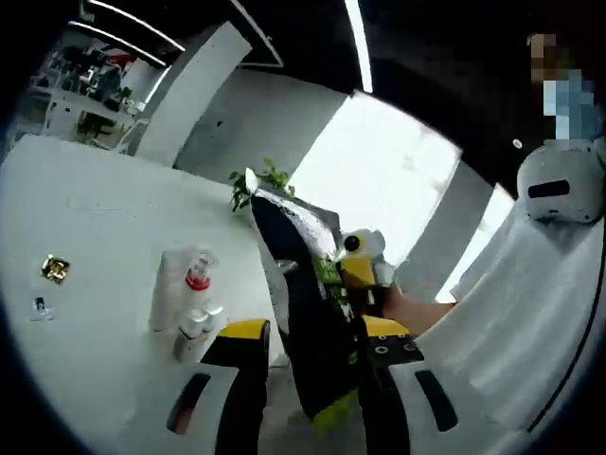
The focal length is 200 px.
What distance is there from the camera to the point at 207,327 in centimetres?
23.8

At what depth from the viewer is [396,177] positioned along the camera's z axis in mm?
2273

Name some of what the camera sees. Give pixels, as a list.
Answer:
- white table (85, 209)

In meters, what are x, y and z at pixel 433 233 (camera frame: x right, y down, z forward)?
(1.515, 0.076, 2.077)

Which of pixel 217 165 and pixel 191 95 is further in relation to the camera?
pixel 217 165

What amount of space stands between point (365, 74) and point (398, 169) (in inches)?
49.01

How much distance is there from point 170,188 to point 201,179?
50.2cm

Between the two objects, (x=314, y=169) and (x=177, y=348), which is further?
(x=314, y=169)

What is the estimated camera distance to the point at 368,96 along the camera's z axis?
2.348 meters

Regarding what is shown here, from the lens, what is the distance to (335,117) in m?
2.468

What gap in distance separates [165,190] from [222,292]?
1.994 feet

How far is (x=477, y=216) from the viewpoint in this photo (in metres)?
1.891

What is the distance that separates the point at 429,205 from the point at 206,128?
368.7cm

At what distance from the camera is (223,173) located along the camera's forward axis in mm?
2855

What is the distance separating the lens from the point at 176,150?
7.914 feet

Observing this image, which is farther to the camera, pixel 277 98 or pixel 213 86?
pixel 277 98

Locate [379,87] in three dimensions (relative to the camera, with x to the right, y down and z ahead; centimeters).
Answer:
(103.5, -201.1, 224.2)

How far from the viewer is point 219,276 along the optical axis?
0.511 m
